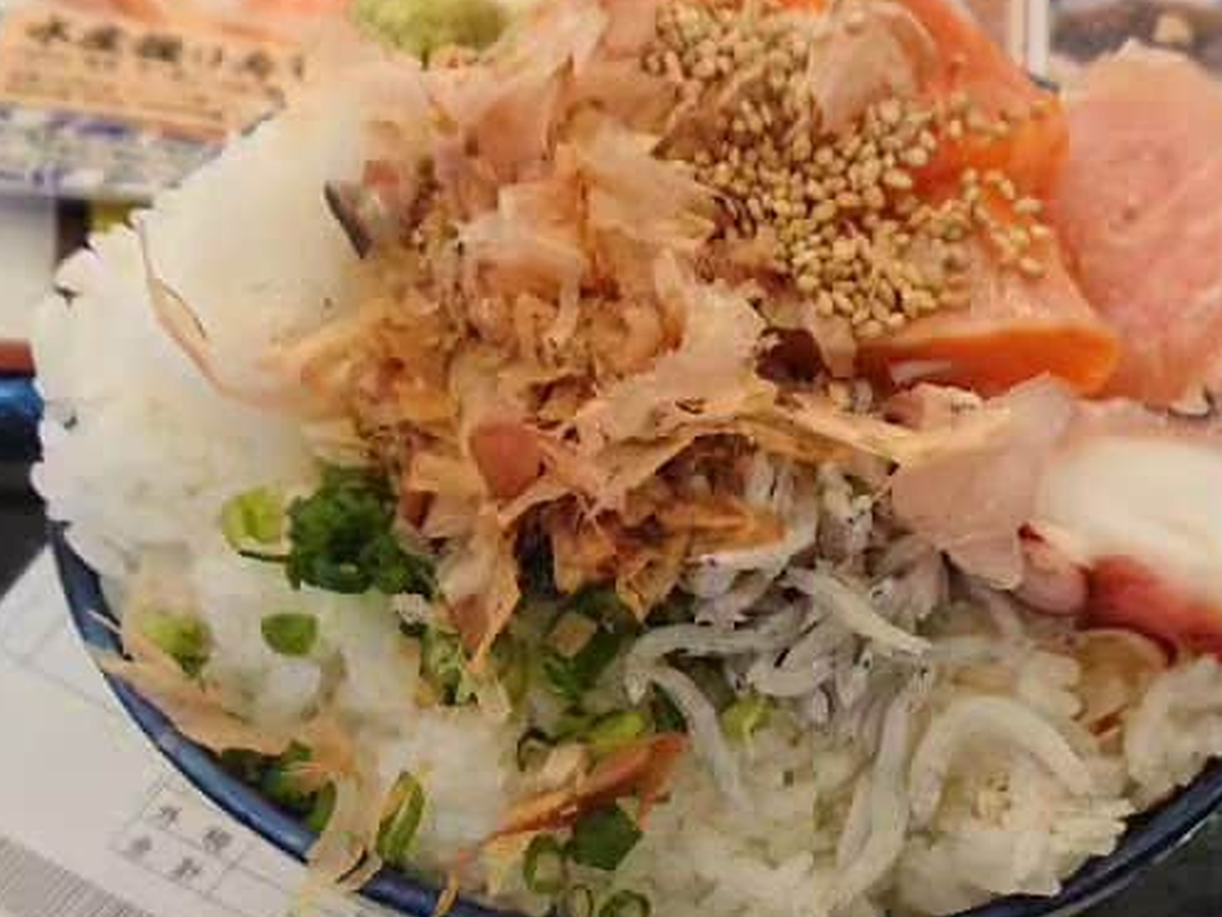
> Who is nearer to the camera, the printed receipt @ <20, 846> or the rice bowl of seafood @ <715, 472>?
Closer: the rice bowl of seafood
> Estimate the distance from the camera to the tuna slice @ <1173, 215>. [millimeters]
It's about 399 millimetres away.
